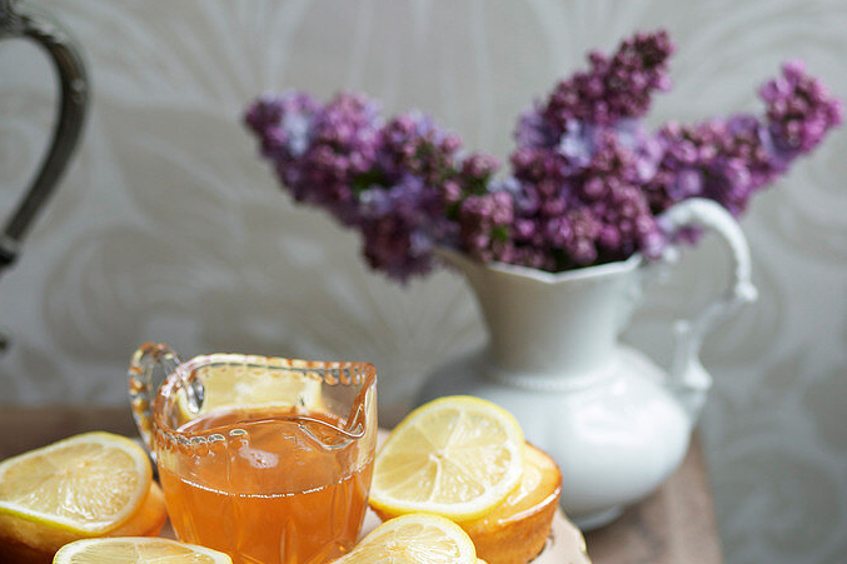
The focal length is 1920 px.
How far into the scene is the glass creamer pitcher, counting from the camera in cm? Answer in a sentence.
Seen from the camera, the glass creamer pitcher lies at a depth of 68.5 cm.

From where the camera stands, is the surface at column 295, row 248 or the white ceramic jug closer? Answer in a sentence.
Out of the surface at column 295, row 248 and the white ceramic jug, closest to the camera is the white ceramic jug.

closest to cam between the surface at column 632, row 410 and the surface at column 229, row 219? Answer in a sentence.
Of the two, the surface at column 632, row 410 and the surface at column 229, row 219, the one nearest the camera is the surface at column 632, row 410.

what depth is the surface at column 617, row 200 at
Use cm. Answer in a sentence.
From the lens, the surface at column 617, row 200 is about 77.4 cm away.

How far is it from the white ceramic jug seen at column 594, row 368 over to the surface at column 617, row 200 in cm? Answer in a sentence.
Going straight from the white ceramic jug seen at column 594, row 368 to the surface at column 617, row 200 covers 8.9 cm.

distance from the glass creamer pitcher seen at column 258, row 457 to the surface at column 229, row 219 in cm? Answer in a sentence.
Measured point to point, the glass creamer pitcher seen at column 258, row 457 and the surface at column 229, row 219 are 33.5 cm apart.

